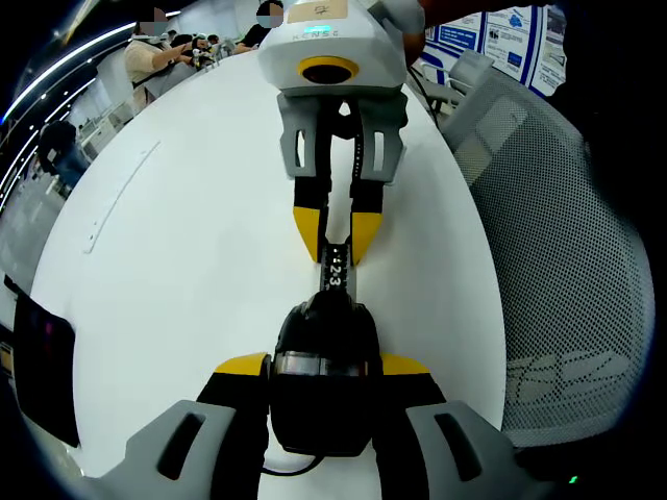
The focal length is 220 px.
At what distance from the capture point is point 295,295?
0.18m

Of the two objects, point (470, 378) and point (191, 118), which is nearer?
point (470, 378)

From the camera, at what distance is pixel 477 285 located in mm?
174

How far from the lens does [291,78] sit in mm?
86

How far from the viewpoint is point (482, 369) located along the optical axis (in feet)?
0.45

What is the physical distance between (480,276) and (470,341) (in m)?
0.07

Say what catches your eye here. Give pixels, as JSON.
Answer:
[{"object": "mesh chair", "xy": [542, 270]}, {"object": "black tape measure", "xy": [323, 365]}]

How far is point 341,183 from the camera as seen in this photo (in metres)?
0.24

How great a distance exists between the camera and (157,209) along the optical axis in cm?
24.1

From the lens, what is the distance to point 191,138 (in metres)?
0.33

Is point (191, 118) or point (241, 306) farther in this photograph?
point (191, 118)

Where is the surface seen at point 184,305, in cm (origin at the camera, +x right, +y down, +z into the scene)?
(-14.2, 5.1, 17.8)

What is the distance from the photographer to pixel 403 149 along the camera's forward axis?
13.0cm

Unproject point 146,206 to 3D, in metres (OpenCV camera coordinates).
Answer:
(-0.282, -0.072, 0.247)

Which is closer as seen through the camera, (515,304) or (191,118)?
(515,304)

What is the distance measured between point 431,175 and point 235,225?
9.41 inches

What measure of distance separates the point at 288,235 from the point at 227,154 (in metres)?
0.19

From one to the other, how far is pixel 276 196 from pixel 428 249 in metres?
0.17
